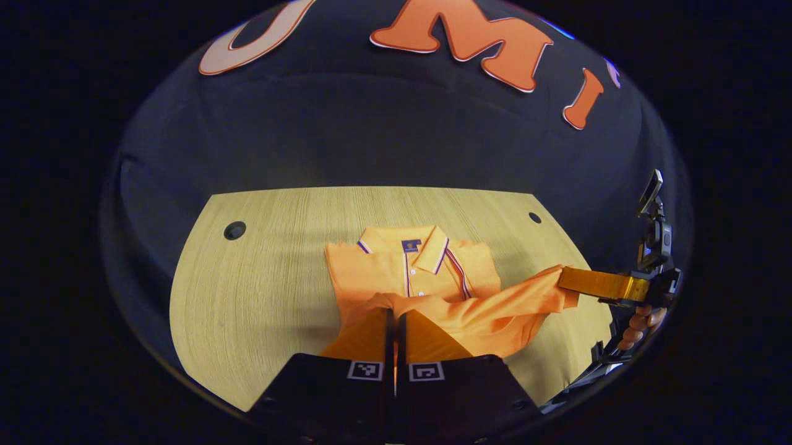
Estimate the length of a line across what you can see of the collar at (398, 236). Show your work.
Actual span ≈ 16.2 cm
Edges: (367, 227), (445, 252)
Span in the image = sqrt((445 - 367)^2 + (252 - 227)^2) = 82 px
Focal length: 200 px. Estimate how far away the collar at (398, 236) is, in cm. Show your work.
Depth = focal length * actual span / span in the image = 200 * 16.2 / 82 = 39.5 cm
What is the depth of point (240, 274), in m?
0.27
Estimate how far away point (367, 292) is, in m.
0.29
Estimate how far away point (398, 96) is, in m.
0.28
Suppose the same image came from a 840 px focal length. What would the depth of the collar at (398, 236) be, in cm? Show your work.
Depth = focal length * actual span / span in the image = 840 * 16.2 / 82 = 166.0 cm
